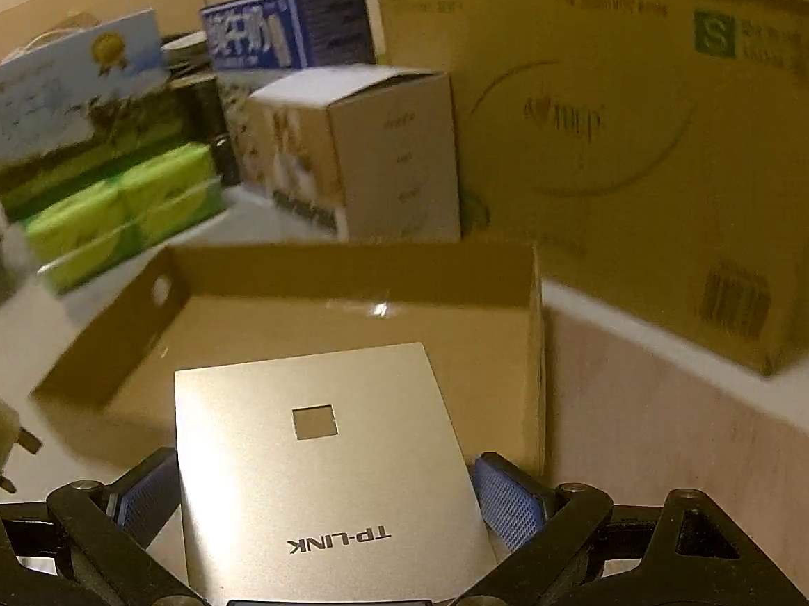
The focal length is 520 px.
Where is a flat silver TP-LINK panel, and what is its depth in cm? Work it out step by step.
Position in the image: (332, 465)
Edges: (182, 497), (466, 467)
Size in pixels = sqrt((466 - 182)^2 + (497 - 467)^2) = 286 px
True size ≈ 7.4 cm
Distance = focal length * true size / size in pixels = 520 * 7.4 / 286 = 13.5 cm
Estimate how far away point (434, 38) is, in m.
0.40
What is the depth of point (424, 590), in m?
0.11
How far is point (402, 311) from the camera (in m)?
0.44
